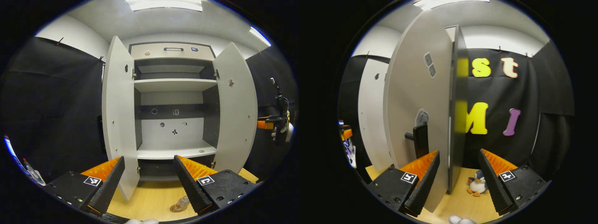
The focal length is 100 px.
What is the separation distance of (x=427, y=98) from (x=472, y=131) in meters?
0.68

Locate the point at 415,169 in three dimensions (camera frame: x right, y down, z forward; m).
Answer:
(-0.041, 0.076, 0.085)

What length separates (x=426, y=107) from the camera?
193 millimetres

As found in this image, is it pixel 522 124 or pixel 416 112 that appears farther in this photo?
pixel 522 124

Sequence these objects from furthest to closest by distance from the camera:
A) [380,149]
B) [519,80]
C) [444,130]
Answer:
[519,80]
[380,149]
[444,130]

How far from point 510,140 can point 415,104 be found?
3.029ft

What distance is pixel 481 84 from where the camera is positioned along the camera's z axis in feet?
2.39

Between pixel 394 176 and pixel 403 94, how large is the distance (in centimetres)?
12.7

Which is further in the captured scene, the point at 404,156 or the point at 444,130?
the point at 444,130

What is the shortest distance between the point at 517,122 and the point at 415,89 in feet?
2.91

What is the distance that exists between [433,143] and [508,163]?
0.18 metres

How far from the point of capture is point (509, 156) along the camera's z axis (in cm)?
73.4

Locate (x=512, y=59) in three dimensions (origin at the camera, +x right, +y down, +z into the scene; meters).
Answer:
(0.617, -0.635, 0.608)

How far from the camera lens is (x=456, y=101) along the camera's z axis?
0.30 m

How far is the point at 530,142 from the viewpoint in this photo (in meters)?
0.64

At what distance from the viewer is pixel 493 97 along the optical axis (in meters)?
0.72

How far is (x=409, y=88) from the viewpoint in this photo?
142mm

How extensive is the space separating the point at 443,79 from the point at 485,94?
58.3 centimetres

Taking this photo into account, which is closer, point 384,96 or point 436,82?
point 384,96

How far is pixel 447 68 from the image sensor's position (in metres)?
0.26

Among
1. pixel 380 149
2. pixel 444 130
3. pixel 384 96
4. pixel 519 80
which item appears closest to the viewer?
pixel 384 96

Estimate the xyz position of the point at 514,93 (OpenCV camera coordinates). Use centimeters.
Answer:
(58.1, -20.8, 66.6)

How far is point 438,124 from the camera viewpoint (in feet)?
0.80
